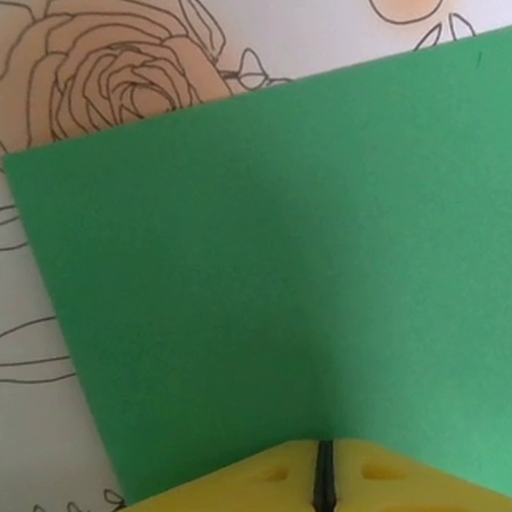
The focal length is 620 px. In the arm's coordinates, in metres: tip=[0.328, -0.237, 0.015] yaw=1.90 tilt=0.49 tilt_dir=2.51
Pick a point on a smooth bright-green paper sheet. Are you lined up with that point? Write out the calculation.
Smooth bright-green paper sheet: pixel (393, 251)
Going straight down, the gripper lands at: (323, 465)
Error right in the image ≈ 0.011 m
Error up in the image ≈ 0.032 m
Image right, in the arm's axes = (cos(yaw), sin(yaw)) = (cos(1.90), sin(1.90)) = (-0.323, 0.946)
Image up, in the arm's axes = (-sin(yaw), cos(yaw)) = (-0.946, -0.323)
Move = error right × image right + error up × image up = 0.011 × (-0.323, 0.946) + 0.032 × (-0.946, -0.323) = (-0.034, 0.000) m
New position = tip + move = (0.328, -0.237) + (-0.034, 0.000) = (0.294, -0.237) m
Length of the move = √((-0.034)² + 0.000²) = 0.034 m
Lined up (within 0.02 m)? 0.034 ≥ 0.02, so no
